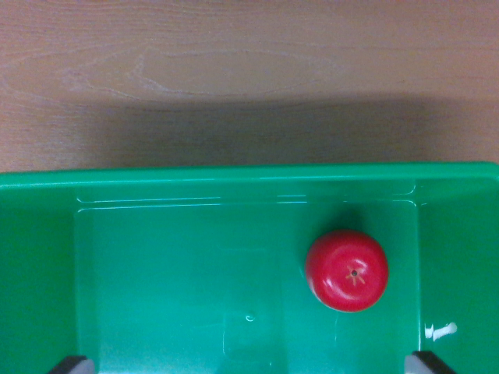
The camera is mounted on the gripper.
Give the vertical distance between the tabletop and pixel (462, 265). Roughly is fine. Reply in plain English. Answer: Its height is 73 millimeters.
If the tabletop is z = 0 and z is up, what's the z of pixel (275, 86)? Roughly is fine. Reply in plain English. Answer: Its height is 0 millimeters.
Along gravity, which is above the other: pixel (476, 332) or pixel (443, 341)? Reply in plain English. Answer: It's pixel (476, 332).
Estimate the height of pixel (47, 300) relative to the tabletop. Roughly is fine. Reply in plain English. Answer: Its height is 60 millimeters.
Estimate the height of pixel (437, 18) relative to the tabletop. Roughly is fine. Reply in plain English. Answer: Its height is 0 millimeters.
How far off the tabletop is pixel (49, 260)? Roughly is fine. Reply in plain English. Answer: Its height is 53 millimeters.
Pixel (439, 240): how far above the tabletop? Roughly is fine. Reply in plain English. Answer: It's 39 millimeters up.
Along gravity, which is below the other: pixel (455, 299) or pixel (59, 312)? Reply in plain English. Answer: Pixel (59, 312) is lower.
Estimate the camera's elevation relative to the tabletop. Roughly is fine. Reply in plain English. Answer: The camera is at 483 millimeters.
